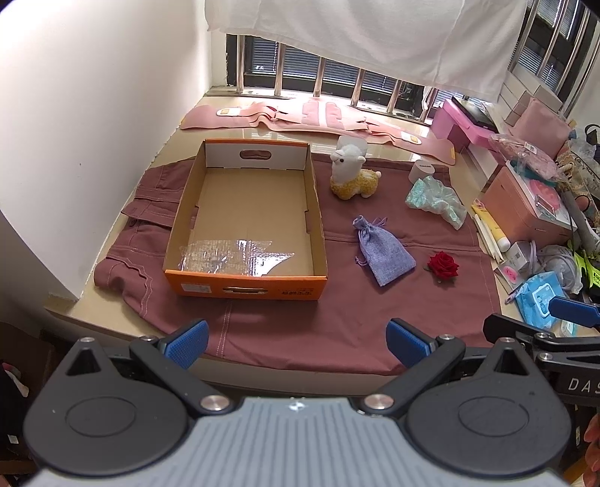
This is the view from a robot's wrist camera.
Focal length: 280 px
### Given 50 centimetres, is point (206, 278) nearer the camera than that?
yes

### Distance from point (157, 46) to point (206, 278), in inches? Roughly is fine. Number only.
22

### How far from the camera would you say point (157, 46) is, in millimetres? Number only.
455

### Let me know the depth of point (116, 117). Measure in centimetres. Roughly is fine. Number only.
41

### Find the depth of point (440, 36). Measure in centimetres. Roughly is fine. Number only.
56

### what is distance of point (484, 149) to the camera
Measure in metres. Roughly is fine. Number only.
0.68

